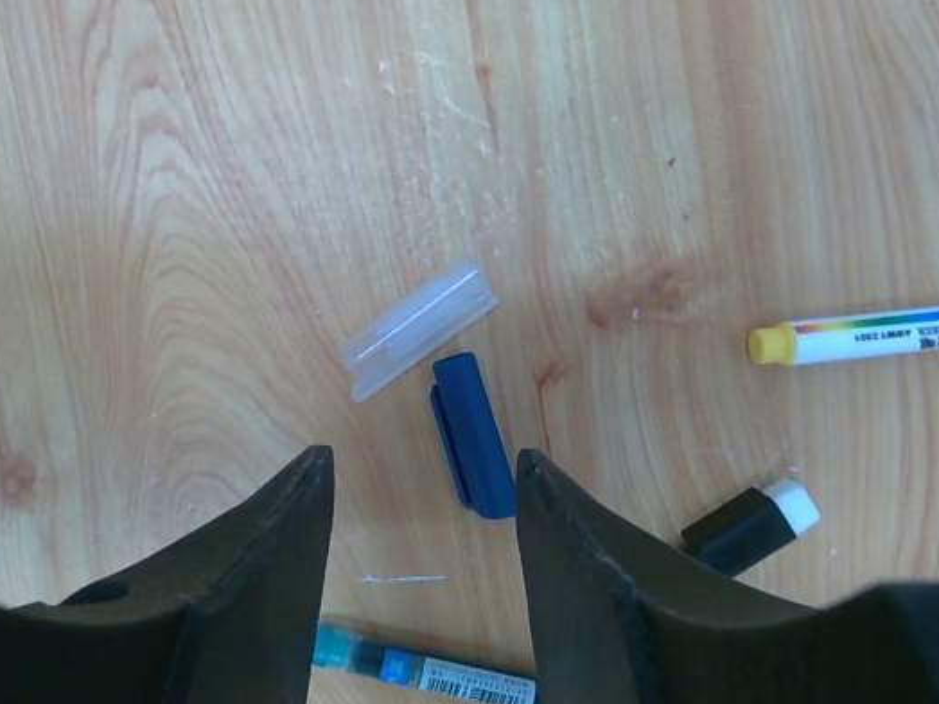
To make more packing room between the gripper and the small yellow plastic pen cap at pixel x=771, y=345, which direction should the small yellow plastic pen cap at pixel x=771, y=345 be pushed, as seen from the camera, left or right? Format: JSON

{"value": "right"}

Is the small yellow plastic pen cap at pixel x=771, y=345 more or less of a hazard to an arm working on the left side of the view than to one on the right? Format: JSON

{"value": "less"}

